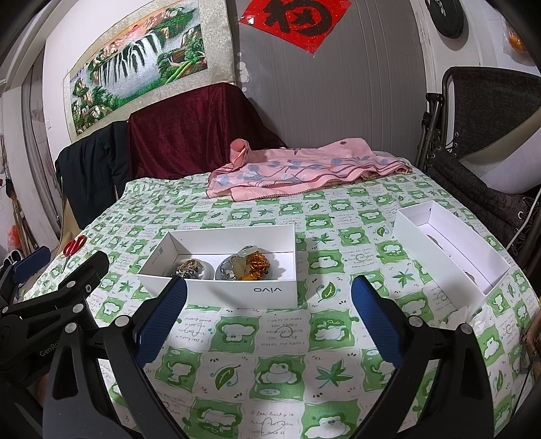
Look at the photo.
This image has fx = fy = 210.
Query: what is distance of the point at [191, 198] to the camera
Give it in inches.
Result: 19
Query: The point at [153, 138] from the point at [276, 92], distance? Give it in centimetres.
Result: 48
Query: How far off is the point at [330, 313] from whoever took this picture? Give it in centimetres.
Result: 19
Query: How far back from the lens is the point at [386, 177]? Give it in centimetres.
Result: 45
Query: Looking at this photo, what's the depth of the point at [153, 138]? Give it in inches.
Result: 24
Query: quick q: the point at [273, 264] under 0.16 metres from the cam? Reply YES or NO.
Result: NO
